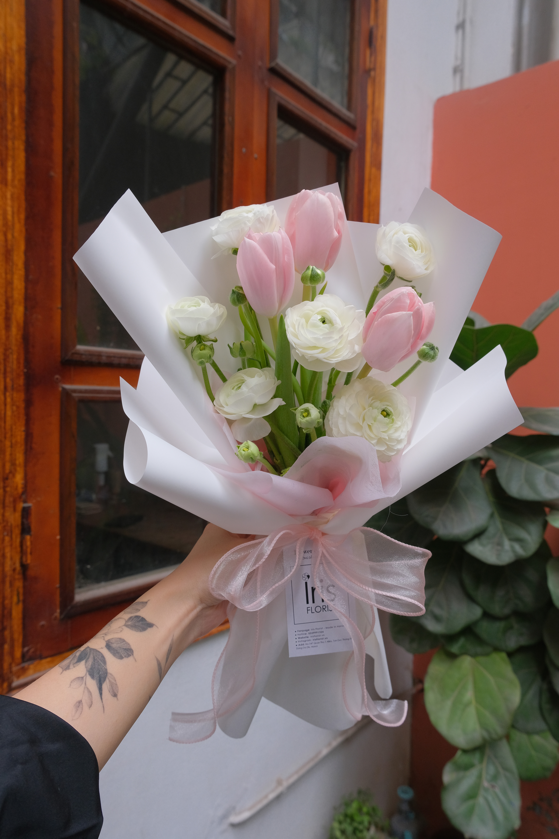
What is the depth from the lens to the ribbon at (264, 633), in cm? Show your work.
Edge pixels: (170, 717), (405, 717)
Real size parallel to the image plane ~ 18.8 cm
Size in pixels = 405 - 170 = 235 px
Focal length ~ 580 px
Distance = focal length * real size / size in pixels = 580 * 18.8 / 235 = 46.4 cm
